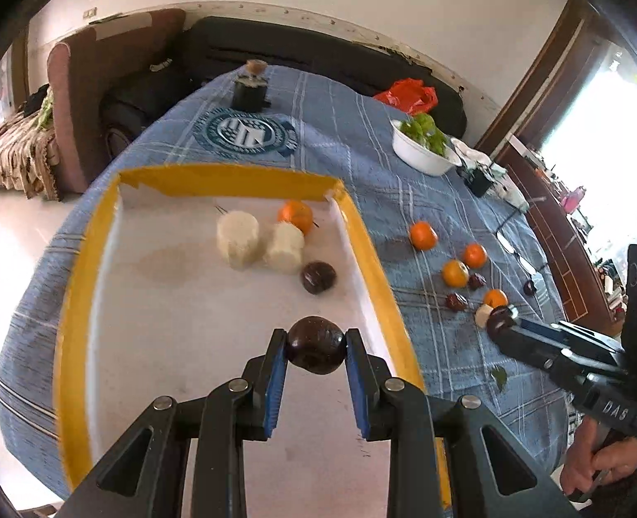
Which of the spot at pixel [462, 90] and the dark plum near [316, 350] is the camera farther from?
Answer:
Looks like the spot at pixel [462, 90].
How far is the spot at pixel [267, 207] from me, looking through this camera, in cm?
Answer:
About 25.3 centimetres from the camera.
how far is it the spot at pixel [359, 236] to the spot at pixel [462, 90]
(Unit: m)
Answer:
About 1.721 metres, straight-line.
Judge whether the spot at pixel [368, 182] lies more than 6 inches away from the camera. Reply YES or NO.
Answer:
YES
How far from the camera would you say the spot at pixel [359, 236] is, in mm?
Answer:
238 millimetres from the camera.
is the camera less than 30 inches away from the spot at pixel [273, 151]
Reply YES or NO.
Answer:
YES
